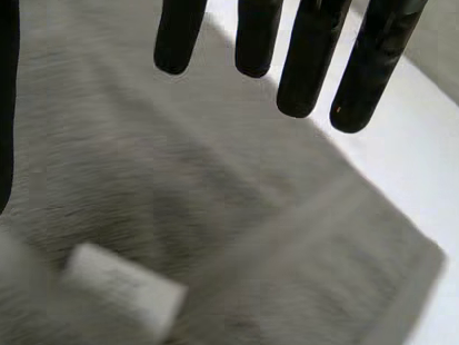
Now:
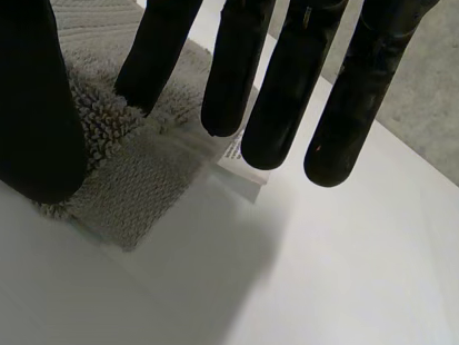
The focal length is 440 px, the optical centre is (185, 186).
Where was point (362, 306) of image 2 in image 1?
out of view
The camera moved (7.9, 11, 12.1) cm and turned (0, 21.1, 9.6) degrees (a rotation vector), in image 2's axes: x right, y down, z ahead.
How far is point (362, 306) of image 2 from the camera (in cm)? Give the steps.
Same point in image 1: out of view, so can't triangulate
Estimated depth ~ 17.9 cm
